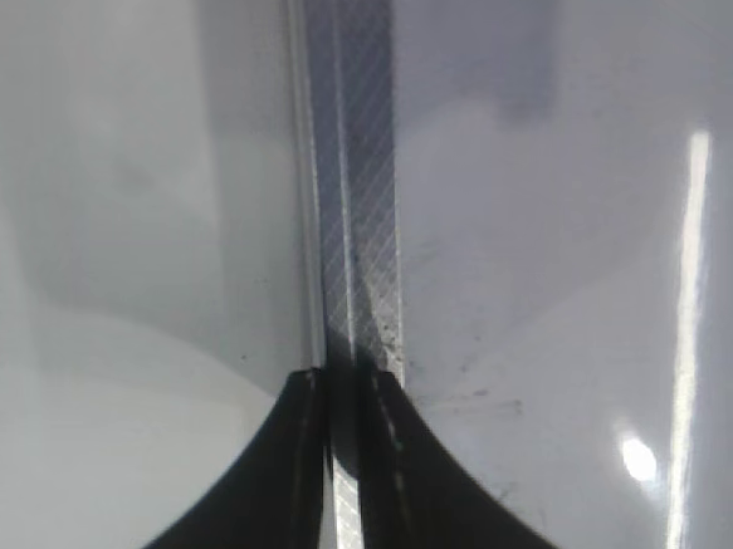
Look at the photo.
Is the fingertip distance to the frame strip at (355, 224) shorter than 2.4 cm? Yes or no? no
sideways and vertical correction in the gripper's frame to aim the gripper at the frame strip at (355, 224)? right by 0.3 cm; up by 3.3 cm
